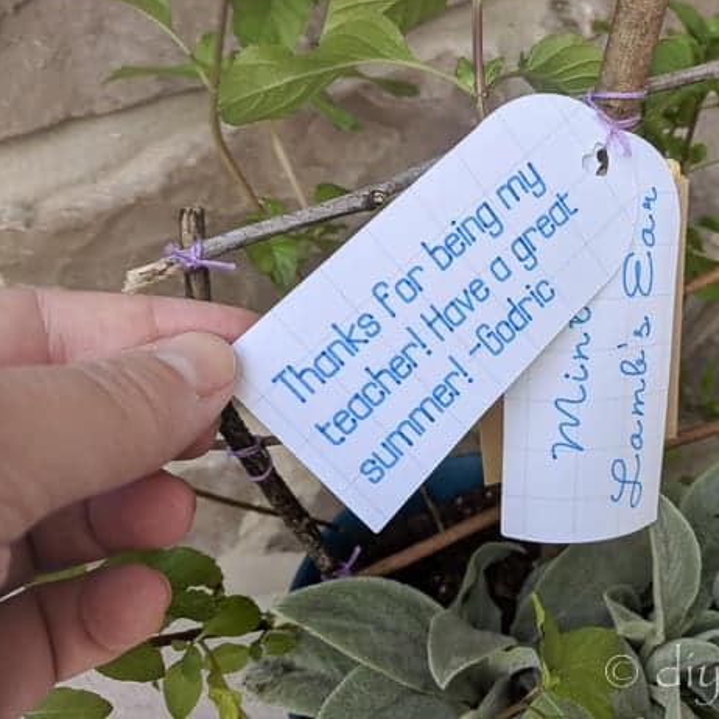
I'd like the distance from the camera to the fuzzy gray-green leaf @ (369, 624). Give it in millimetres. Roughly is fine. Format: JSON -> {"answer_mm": 397}
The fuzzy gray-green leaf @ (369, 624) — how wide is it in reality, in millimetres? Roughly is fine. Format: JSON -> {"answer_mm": 27}
